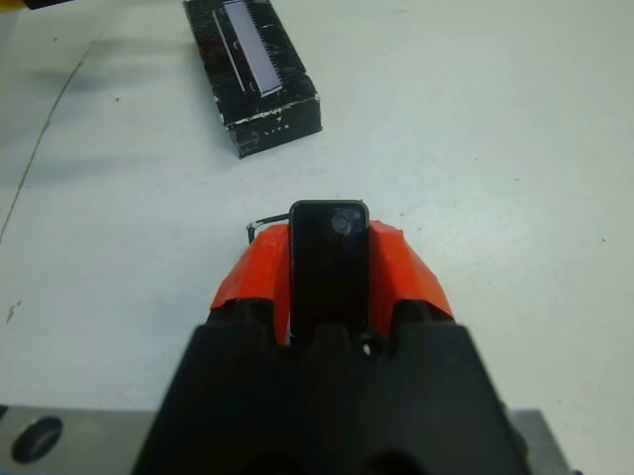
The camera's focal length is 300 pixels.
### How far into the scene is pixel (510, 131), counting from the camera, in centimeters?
17.5 cm

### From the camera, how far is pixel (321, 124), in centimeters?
17.8 cm

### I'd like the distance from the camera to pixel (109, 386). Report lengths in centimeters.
13.9 cm

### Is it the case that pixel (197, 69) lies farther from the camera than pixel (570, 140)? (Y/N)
Y

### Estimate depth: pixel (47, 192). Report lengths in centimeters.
17.7 cm

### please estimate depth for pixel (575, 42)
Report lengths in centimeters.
19.6 cm

